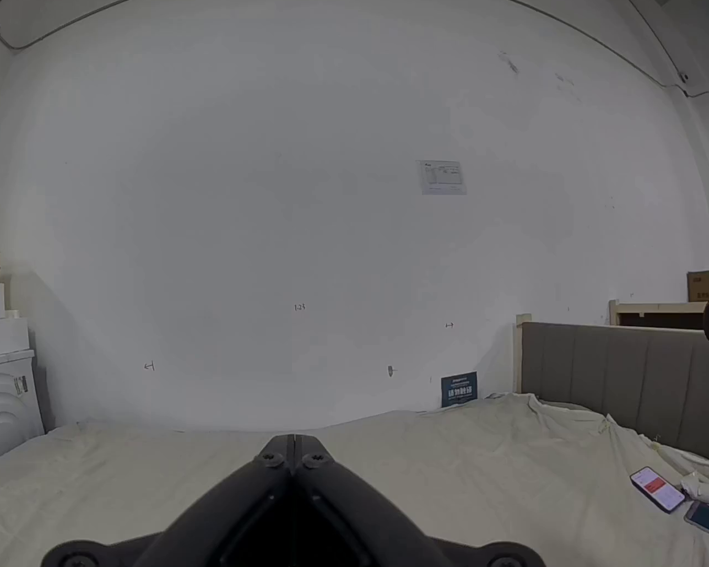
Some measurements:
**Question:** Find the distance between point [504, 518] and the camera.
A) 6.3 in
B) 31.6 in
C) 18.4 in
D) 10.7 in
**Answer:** C

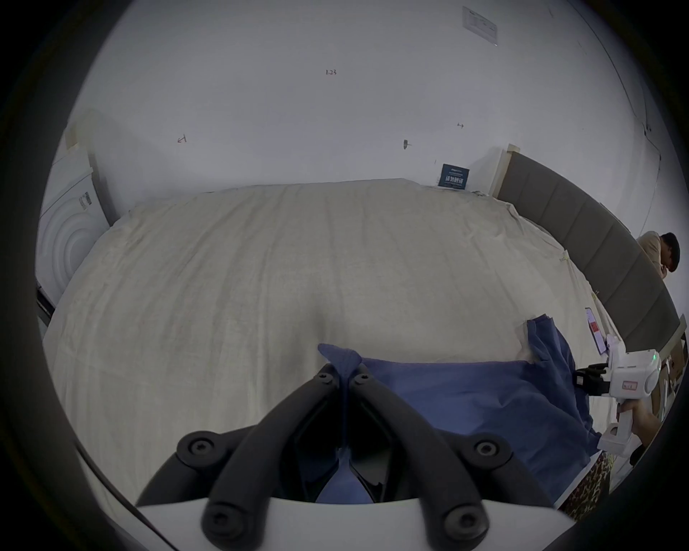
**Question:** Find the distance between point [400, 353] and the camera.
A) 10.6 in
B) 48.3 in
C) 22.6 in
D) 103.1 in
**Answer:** A

